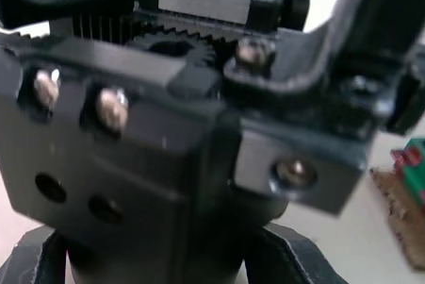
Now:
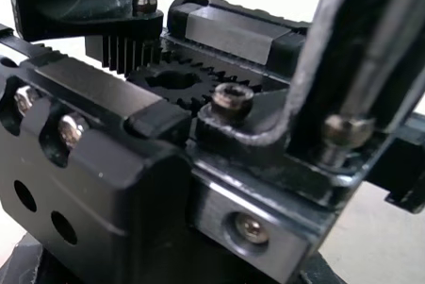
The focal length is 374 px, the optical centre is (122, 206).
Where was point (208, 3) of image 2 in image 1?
out of view
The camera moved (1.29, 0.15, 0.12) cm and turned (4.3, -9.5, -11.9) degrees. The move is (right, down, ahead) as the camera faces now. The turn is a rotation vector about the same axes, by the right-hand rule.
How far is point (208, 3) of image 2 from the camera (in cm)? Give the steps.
In image 1: out of view, so can't triangulate
Depth ≈ 6.9 cm
